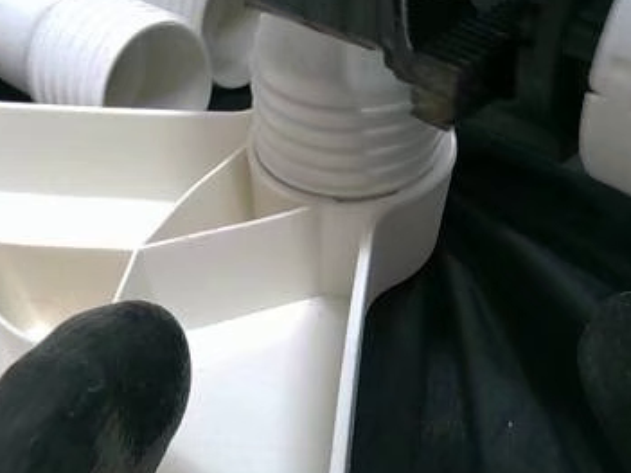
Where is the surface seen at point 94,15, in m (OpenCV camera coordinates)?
(-0.067, -0.067, 0.229)

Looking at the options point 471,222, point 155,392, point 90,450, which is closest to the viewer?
point 90,450

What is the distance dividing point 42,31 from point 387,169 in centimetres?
12.5

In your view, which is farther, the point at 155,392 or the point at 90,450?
the point at 155,392

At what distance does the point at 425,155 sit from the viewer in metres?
0.17

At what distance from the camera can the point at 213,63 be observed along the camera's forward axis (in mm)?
253

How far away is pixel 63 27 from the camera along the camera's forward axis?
226 mm

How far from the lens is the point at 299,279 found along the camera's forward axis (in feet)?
0.60

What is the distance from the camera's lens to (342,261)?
0.591ft

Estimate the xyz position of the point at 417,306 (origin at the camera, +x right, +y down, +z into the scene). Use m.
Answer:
(0.026, 0.018, 0.185)

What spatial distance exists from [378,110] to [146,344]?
90 mm

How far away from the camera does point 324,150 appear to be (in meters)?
0.17

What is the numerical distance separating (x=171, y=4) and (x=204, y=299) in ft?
0.40

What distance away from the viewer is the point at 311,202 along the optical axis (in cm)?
17.4

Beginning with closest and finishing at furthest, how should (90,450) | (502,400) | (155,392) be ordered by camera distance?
(90,450)
(155,392)
(502,400)

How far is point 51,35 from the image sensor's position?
8.92 inches

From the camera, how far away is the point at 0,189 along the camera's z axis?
22.1 centimetres

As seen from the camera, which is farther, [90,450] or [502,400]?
[502,400]

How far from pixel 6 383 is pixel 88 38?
0.577ft

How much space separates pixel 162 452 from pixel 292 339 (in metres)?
0.09

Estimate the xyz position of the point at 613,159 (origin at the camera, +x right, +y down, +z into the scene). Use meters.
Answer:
(0.043, -0.011, 0.105)

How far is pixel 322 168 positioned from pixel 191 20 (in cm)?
10.6

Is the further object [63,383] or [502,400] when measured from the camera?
[502,400]
